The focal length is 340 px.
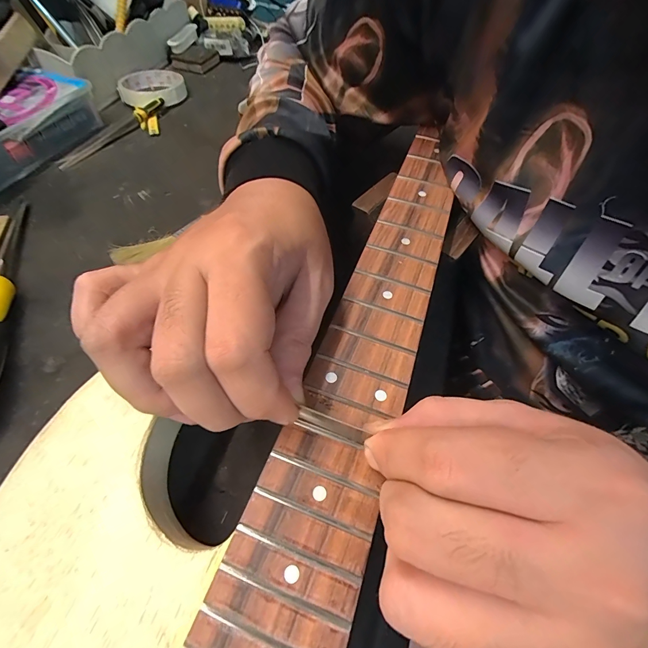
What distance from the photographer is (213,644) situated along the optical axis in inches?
4.85

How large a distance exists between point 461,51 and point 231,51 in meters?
0.499

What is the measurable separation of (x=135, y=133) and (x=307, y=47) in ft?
0.860

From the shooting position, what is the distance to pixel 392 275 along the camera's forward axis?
0.215m

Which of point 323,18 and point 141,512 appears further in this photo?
point 323,18

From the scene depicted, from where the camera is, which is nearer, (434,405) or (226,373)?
(226,373)

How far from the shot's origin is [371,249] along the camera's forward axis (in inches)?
8.94

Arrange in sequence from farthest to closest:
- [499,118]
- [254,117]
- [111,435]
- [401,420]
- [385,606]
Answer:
1. [254,117]
2. [499,118]
3. [111,435]
4. [401,420]
5. [385,606]

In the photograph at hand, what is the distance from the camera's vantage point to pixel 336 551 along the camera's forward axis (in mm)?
139

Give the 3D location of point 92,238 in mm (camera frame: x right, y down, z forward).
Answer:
(-222, -82, 326)

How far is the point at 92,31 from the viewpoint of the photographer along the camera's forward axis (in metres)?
0.475

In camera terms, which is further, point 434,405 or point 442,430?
point 434,405

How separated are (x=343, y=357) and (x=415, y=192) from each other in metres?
0.153

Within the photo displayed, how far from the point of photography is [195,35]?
558 mm

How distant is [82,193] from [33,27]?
0.229 meters

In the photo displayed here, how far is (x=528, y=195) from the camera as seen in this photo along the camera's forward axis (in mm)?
220

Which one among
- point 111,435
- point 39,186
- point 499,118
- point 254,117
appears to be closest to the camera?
point 111,435

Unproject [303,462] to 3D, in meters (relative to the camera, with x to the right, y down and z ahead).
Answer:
(-0.009, 0.063, 0.156)

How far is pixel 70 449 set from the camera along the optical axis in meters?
0.162

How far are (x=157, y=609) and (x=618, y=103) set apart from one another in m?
0.311

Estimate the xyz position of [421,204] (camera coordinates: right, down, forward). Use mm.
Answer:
(72, -88, 251)

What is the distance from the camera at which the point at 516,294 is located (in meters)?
0.273

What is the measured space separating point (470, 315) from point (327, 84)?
240 mm
